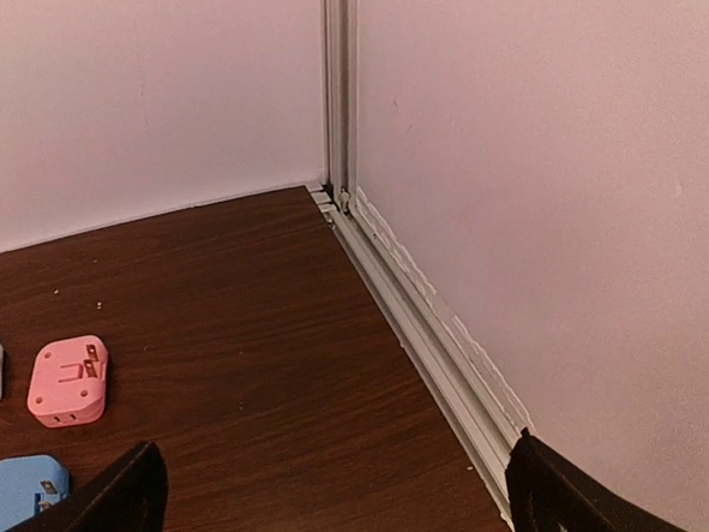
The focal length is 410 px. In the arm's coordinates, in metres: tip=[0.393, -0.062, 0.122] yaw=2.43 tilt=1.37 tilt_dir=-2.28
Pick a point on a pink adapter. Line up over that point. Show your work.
Pink adapter: pixel (67, 387)
Where the gripper would land: below the picture
Offset right in the picture ~ -0.177 m
Offset up in the picture ~ 0.083 m
Picture right, in the arm's axes = (cos(yaw), sin(yaw)) = (cos(2.43), sin(2.43)) = (-0.757, 0.653)
Picture up, in the arm's axes = (-sin(yaw), cos(yaw)) = (-0.653, -0.757)
Move = offset right * picture right + offset up * picture up = -0.177 * (-0.757, 0.653) + 0.083 * (-0.653, -0.757) = (0.080, -0.178) m
Target = tip + move = (0.393, -0.062) + (0.080, -0.178) = (0.473, -0.240) m
Distance to move = sqrt(0.080**2 + (-0.178)**2) = 0.195 m
Lined up to begin with (within 0.02 m)? 0.195 >= 0.02, so no
